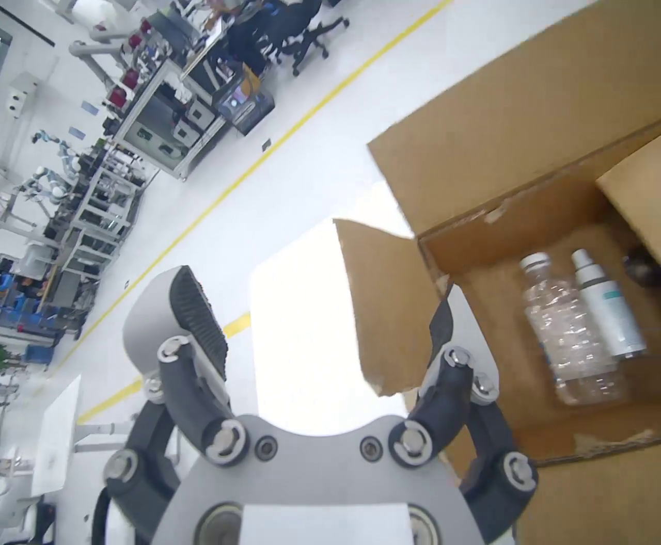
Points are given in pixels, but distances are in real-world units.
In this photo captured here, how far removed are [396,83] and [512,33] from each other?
670 millimetres

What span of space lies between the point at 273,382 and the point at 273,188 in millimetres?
1696

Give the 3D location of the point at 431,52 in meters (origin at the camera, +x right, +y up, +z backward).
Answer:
(0.701, 1.415, -1.474)

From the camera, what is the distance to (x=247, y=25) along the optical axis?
241.7 cm

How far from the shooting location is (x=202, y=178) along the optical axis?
2864 millimetres

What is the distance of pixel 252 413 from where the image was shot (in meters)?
1.312

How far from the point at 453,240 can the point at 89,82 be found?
20.269ft

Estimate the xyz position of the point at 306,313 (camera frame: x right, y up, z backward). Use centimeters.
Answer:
(-3.5, -8.7, -56.5)

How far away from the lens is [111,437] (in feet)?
6.494

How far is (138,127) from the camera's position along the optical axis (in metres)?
2.673

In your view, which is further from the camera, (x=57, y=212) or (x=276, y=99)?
(x=57, y=212)

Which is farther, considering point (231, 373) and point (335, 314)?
point (231, 373)

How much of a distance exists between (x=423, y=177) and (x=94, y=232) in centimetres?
525.5

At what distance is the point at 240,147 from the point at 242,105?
0.397 meters

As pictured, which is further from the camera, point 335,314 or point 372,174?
point 372,174

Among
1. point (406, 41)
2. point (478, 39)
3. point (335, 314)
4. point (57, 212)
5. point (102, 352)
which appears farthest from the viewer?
point (57, 212)

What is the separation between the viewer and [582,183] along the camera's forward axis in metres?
0.255

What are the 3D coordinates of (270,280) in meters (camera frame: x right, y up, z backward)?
(-0.139, -0.015, -0.675)

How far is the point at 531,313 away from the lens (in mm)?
314

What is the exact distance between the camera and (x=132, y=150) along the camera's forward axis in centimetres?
279.9

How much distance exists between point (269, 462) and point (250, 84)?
9.770 ft

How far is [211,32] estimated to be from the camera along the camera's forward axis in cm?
224.9

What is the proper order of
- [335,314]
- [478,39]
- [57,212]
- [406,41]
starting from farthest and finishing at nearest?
[57,212] → [406,41] → [478,39] → [335,314]
